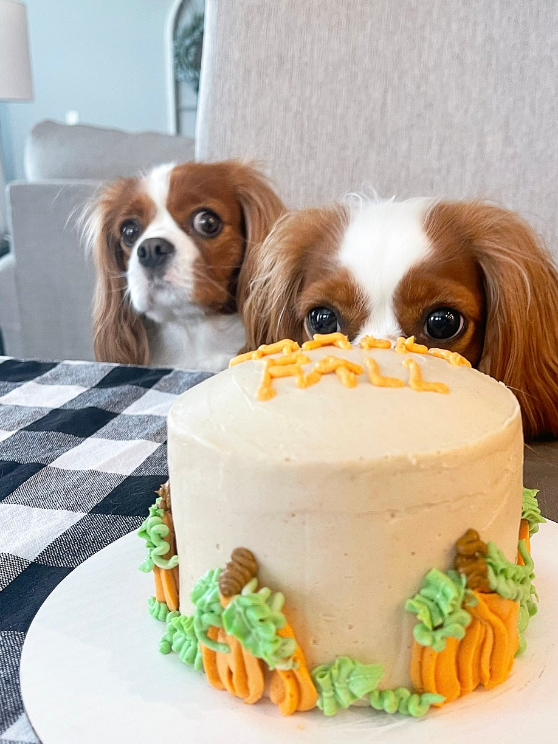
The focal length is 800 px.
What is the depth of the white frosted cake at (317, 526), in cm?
38.8
